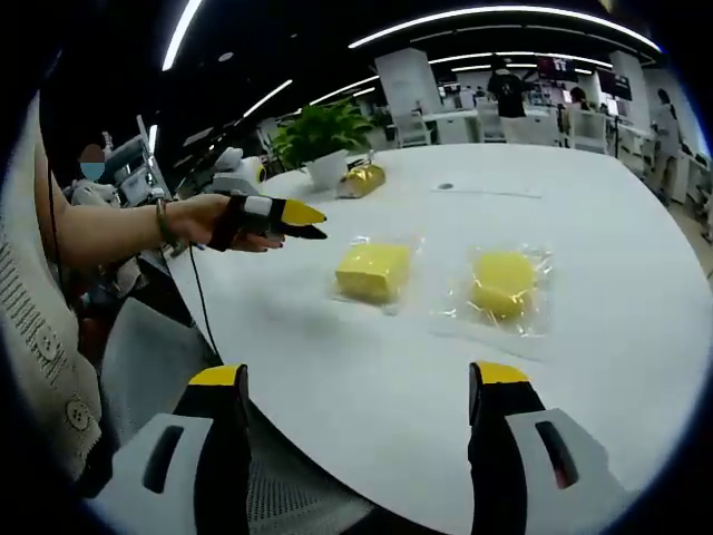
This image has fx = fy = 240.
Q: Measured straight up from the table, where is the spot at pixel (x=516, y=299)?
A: 0.03 m
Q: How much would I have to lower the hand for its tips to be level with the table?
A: 0.10 m
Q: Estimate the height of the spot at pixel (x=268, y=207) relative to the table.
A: 0.16 m
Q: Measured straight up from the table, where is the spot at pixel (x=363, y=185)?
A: 0.03 m
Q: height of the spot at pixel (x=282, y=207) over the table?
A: 0.15 m
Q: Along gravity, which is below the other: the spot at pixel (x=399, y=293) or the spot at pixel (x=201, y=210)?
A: the spot at pixel (x=399, y=293)
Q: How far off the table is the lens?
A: 0.22 m
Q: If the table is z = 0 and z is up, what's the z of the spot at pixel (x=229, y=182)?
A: 0.21 m
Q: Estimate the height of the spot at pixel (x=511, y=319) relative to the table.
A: 0.00 m
